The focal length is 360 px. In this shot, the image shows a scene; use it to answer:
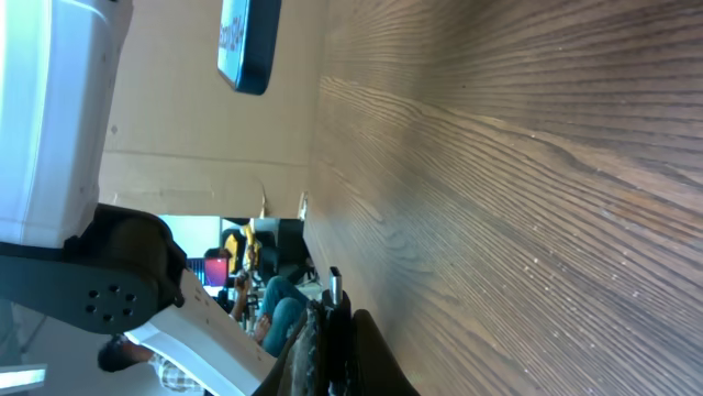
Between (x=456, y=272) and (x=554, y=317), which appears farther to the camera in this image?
(x=456, y=272)

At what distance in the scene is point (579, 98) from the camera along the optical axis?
0.724ft

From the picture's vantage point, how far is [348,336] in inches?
3.17

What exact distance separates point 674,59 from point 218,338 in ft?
1.245

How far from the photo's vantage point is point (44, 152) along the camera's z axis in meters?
0.219

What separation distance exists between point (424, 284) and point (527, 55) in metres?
0.241

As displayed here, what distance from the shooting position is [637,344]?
186mm

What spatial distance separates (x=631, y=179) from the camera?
0.627ft

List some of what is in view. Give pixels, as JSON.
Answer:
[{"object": "plug", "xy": [334, 288]}]

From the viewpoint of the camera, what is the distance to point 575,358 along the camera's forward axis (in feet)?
0.719

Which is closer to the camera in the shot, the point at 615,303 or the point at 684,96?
the point at 684,96

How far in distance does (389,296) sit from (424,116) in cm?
23.2

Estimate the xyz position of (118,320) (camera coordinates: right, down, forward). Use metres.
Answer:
(-0.174, 0.094, 0.266)

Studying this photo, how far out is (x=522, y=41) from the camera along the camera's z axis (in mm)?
264

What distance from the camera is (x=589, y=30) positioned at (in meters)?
0.215

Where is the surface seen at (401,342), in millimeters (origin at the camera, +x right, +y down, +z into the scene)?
(65, 178, 432)

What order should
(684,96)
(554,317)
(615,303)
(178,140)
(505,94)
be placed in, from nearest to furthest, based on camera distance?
(684,96) → (615,303) → (554,317) → (505,94) → (178,140)

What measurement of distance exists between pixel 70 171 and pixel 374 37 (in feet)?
1.425
